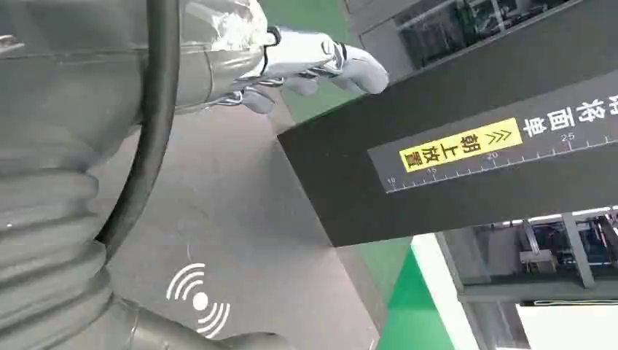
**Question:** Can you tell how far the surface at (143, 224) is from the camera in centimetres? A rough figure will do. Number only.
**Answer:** 26

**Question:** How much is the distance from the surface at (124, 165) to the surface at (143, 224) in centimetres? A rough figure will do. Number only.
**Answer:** 5

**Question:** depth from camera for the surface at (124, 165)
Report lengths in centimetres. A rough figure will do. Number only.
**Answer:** 25

